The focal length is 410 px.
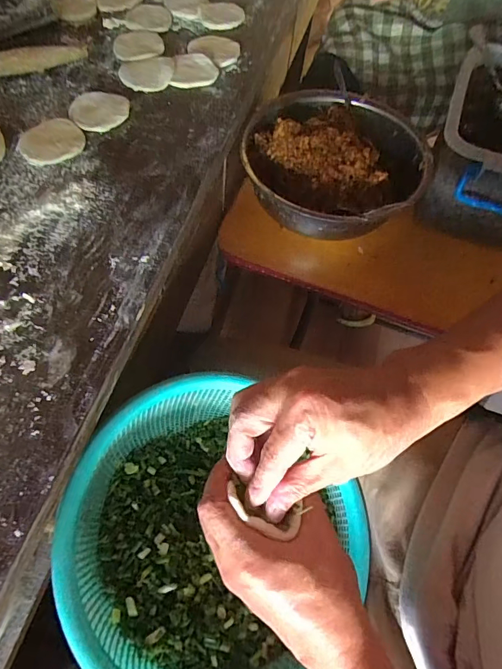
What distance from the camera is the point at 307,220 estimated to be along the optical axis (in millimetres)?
582

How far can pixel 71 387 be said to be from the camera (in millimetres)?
327

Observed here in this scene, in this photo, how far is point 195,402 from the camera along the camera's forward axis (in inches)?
18.28

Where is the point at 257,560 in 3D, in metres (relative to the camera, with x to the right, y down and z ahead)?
(0.003, 0.136, 0.253)

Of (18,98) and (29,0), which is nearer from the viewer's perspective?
(18,98)

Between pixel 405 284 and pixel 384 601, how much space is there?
0.428 m

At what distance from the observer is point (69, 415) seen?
0.317 meters

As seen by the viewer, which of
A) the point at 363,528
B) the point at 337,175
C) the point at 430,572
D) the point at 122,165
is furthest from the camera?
the point at 337,175

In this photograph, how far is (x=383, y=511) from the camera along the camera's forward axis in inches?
16.29

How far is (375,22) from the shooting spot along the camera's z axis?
0.813 meters

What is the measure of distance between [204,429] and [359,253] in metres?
0.374

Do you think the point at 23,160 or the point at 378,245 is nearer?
the point at 23,160

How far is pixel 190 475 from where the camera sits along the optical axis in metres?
0.475

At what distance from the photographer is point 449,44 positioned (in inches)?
31.64

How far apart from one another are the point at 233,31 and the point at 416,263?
464 mm

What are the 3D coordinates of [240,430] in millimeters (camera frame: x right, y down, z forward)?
(-7, 62, 270)

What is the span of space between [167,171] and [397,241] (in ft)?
1.290

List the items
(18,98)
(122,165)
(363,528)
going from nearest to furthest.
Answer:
(363,528), (122,165), (18,98)

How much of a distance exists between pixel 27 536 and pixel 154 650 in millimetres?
185

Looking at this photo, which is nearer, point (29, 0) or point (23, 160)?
point (23, 160)

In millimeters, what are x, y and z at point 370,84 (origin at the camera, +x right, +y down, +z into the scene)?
(232, -490, 811)

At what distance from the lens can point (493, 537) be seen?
0.355 meters

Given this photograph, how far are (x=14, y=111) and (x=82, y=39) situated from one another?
19.1cm
